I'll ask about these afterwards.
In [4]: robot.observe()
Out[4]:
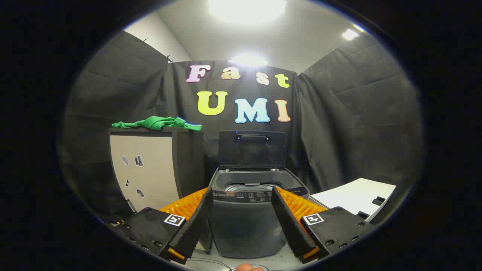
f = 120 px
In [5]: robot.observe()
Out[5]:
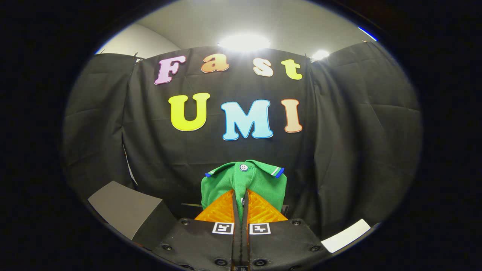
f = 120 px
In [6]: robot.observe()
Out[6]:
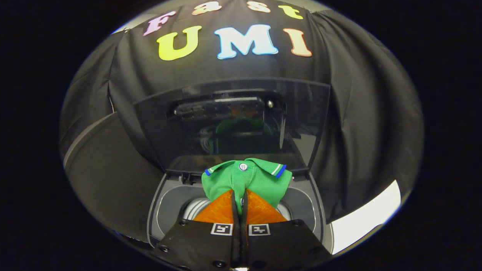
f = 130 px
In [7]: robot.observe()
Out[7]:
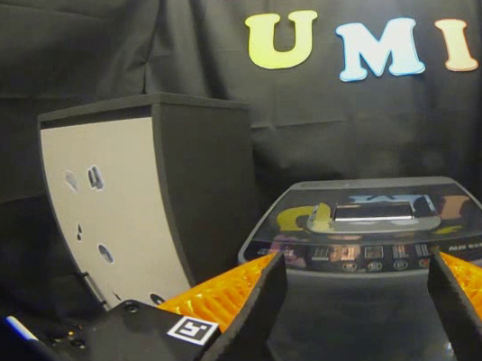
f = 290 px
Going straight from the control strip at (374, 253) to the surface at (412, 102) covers 87.6 cm.
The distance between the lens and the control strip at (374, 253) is 35.8 cm.
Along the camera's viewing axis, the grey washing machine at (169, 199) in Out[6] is 20.3 cm out.
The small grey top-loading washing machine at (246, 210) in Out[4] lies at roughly 32.5 cm from the camera.
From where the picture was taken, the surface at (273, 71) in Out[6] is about 61.8 cm away.
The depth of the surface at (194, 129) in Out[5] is 81.7 cm.
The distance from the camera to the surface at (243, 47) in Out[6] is 53.7 cm.
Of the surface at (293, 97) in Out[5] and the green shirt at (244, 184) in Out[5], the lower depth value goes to the green shirt at (244, 184) in Out[5].
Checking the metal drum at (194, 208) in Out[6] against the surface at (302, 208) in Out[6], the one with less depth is the surface at (302, 208) in Out[6].
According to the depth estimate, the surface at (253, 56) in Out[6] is 56.6 cm from the camera.
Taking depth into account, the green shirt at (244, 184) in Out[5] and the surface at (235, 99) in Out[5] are 78.9 cm apart.
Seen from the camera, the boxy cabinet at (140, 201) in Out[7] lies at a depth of 42.2 cm.
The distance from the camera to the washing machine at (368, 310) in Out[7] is 30.5 cm.
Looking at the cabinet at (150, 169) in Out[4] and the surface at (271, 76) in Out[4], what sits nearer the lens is the cabinet at (150, 169) in Out[4].
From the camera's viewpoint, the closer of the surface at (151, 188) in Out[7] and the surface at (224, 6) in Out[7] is the surface at (151, 188) in Out[7].
